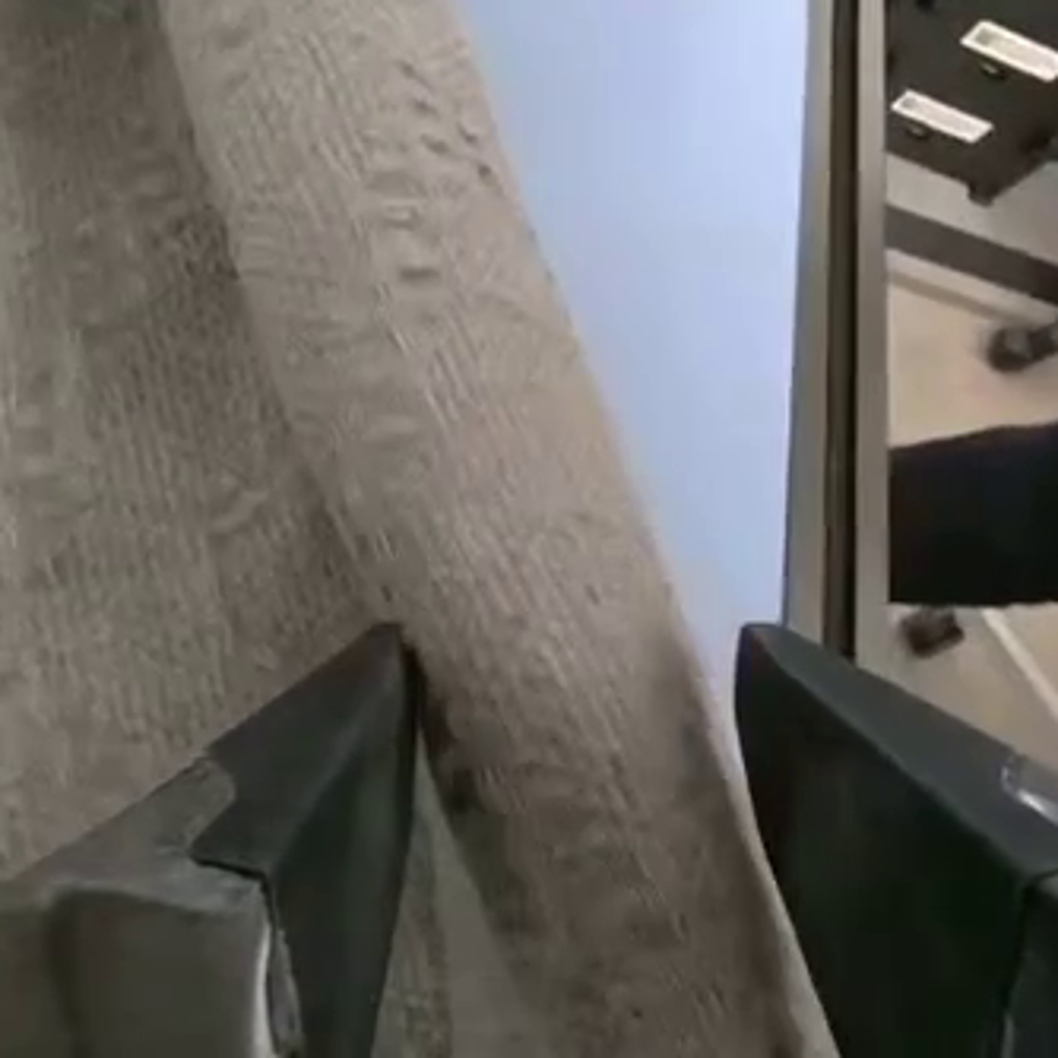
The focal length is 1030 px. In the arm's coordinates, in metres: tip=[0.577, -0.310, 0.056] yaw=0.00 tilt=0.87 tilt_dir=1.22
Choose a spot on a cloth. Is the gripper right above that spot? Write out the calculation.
Cloth: pixel (23, 381)
Spot straight below the gripper: (575, 675)
Error right in the image ≈ -0.061 m
Error up in the image ≈ 0.037 m
Image right, in the arm's axes = (cos(yaw), sin(yaw)) = (cos(0.00), sin(0.00)) = (1.000, 0.000)
Image up, in the arm's axes = (-sin(yaw), cos(yaw)) = (0.000, 1.000)
Move = error right · image right + error up · image up = -0.061 · (1.000, 0.000) + 0.037 · (0.000, 1.000) = (-0.061, 0.037) m
Goal = tip + move = (0.577, -0.310) + (-0.061, 0.037) = (0.516, -0.273) m
Distance to move = √((-0.061)² + 0.037²) = 0.071 m
Lined up (within 0.02 m)? 0.071 ≥ 0.02, so no
